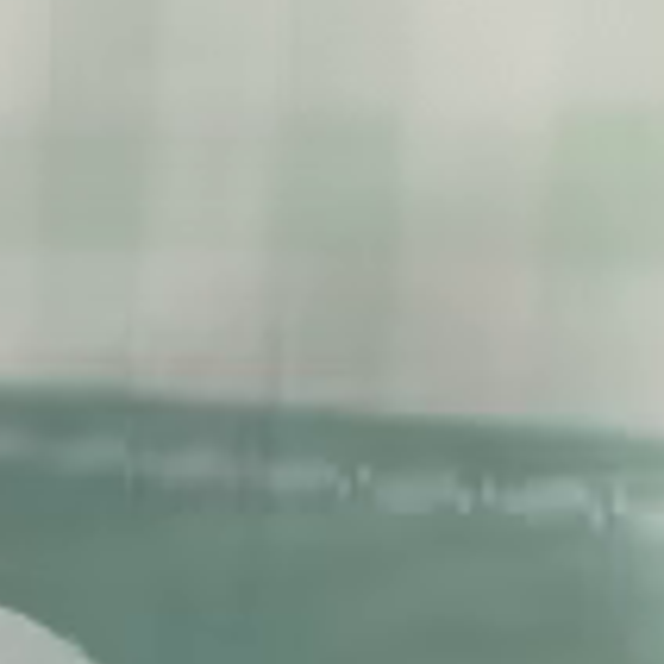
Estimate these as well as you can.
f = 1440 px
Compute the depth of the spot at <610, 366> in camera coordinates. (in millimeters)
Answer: 393 mm
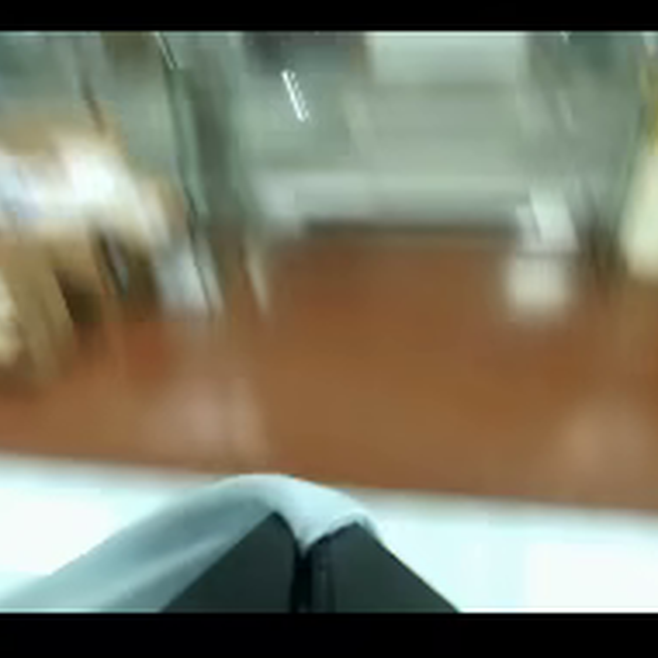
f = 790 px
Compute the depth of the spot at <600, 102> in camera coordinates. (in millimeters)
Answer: 1644 mm
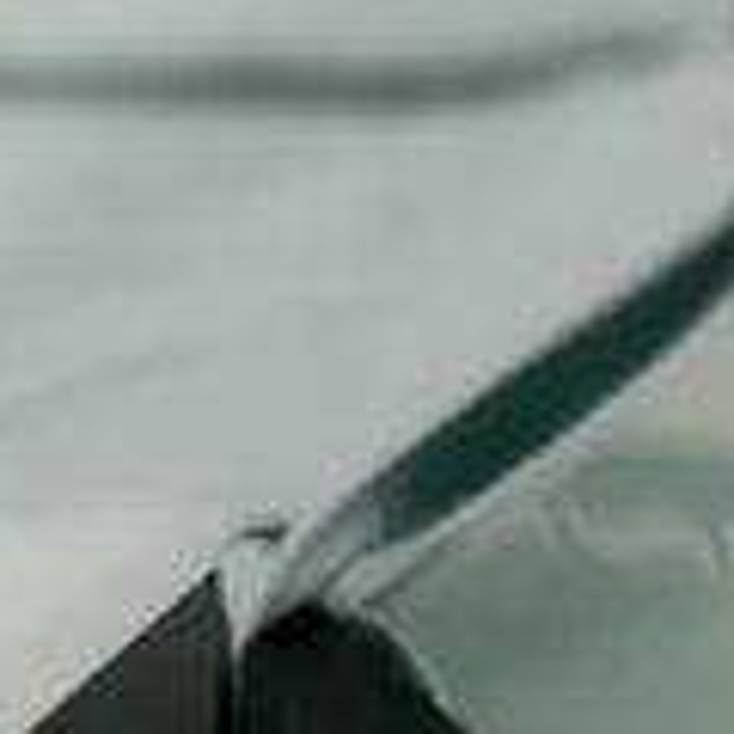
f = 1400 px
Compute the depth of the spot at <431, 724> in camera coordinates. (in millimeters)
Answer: 144 mm
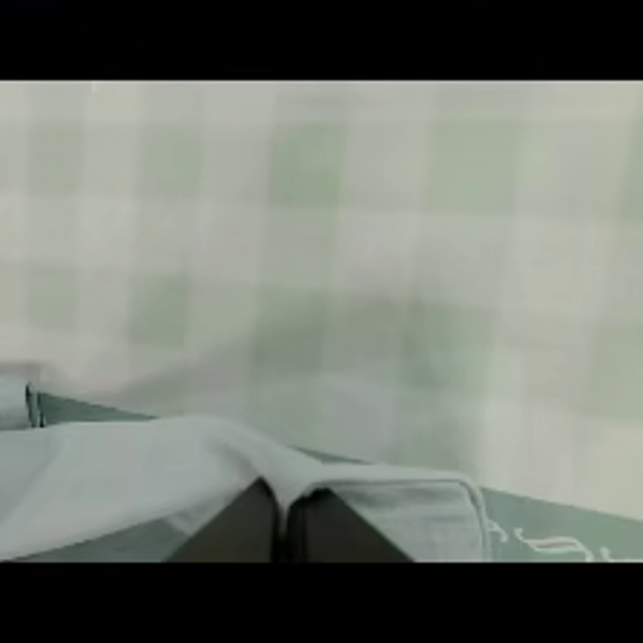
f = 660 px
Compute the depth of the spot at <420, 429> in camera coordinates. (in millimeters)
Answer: 306 mm
